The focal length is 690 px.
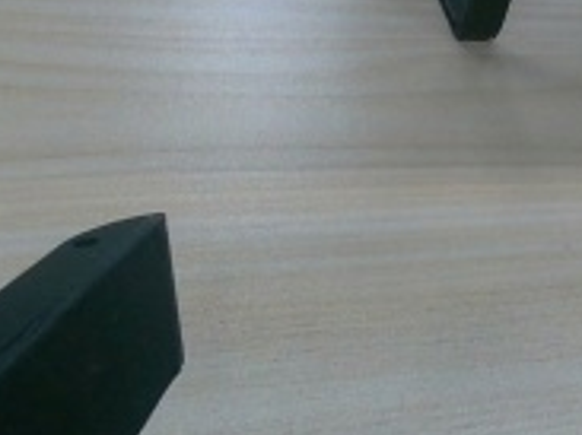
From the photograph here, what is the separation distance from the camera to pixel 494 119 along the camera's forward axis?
254mm

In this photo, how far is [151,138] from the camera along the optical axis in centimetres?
23.6

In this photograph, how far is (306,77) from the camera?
0.262m

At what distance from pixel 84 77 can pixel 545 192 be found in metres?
0.164

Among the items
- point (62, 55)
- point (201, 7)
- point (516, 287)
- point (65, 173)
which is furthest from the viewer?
point (201, 7)

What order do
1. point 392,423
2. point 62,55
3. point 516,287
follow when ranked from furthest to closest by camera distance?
point 62,55 → point 516,287 → point 392,423

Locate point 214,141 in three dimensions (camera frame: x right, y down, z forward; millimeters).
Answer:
(-24, -25, 237)

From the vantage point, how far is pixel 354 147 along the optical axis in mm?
239

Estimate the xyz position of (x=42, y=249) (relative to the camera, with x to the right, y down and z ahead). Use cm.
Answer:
(-6.5, 0.8, 20.5)

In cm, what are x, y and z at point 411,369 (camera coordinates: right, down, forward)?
(3.2, 4.1, 18.4)

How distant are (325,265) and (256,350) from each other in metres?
0.034

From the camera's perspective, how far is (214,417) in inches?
6.89

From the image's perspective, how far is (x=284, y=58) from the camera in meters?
0.269

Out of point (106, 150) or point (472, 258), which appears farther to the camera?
point (106, 150)

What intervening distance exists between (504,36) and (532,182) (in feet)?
0.296

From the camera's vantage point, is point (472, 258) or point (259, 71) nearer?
point (472, 258)

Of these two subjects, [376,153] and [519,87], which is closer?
[376,153]

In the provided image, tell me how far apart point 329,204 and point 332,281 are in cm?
2.9

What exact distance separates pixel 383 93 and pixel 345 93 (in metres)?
0.015

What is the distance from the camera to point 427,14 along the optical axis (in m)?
0.297

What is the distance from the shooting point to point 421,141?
24.2 centimetres

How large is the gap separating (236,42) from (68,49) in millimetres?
58

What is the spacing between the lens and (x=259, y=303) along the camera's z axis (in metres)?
0.196
